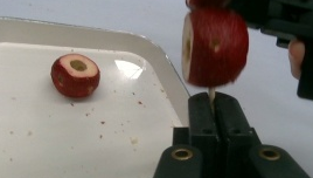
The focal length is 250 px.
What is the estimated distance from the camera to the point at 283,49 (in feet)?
1.414

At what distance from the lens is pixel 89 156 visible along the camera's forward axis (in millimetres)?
158

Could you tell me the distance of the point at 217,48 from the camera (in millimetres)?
82

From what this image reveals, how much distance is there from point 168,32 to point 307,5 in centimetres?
20.1

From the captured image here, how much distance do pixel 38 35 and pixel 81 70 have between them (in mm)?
54

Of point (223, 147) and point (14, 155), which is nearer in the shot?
point (223, 147)

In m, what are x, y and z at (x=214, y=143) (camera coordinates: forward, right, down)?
(0.075, 0.018, 0.016)

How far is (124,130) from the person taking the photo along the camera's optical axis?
0.181 metres

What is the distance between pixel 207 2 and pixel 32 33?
0.162 meters

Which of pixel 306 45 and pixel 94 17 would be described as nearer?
pixel 306 45

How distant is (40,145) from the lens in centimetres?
15.2

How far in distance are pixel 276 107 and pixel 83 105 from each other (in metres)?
0.217

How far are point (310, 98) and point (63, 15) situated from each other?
0.227m

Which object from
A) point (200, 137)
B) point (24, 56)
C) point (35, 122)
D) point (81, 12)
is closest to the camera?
point (200, 137)

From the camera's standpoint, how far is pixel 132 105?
200mm

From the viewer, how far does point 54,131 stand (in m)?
0.162

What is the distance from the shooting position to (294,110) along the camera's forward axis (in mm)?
295

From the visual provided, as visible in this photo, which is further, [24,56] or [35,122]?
[24,56]

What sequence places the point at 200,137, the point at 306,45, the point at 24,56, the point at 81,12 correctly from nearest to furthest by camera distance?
the point at 200,137 < the point at 306,45 < the point at 24,56 < the point at 81,12

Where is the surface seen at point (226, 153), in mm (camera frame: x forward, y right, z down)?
(72, 21, 19)

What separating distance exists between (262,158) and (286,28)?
0.086m

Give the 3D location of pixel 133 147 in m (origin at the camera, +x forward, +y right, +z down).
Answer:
(0.173, -0.015, 0.040)

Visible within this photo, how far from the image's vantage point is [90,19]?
270 millimetres
